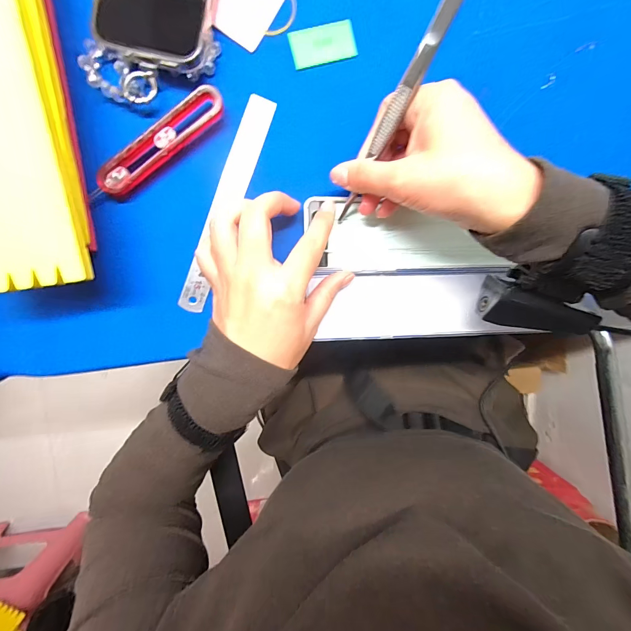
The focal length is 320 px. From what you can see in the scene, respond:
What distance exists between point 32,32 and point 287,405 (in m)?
0.430

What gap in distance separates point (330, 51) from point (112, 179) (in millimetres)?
189

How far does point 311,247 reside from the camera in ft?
0.708

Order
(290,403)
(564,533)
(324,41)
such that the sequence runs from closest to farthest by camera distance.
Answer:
(564,533) → (324,41) → (290,403)

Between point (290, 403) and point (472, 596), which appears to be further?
point (290, 403)

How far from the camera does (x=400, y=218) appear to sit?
10.30 inches

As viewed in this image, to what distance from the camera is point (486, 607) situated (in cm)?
15.3

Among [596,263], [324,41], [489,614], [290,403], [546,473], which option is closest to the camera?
[489,614]

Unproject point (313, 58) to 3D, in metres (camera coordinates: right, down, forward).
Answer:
(-0.002, -0.196, 0.246)

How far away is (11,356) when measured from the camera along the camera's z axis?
253 mm

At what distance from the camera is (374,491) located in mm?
241

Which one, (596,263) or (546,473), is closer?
(596,263)

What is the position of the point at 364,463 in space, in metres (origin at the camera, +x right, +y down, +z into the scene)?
(0.040, 0.122, 0.266)

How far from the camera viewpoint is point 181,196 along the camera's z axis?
0.269m

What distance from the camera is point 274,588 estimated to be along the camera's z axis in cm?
18.4

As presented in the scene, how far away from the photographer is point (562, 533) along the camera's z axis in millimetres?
195

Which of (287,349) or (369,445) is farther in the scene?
(369,445)

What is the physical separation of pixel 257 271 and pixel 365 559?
0.175 meters

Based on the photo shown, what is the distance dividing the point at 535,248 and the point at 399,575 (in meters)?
0.191

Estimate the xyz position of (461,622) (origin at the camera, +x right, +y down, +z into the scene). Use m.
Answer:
(0.070, 0.146, 0.154)

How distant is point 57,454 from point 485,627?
4.287ft

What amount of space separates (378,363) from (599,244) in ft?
0.966

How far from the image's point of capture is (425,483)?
240 millimetres
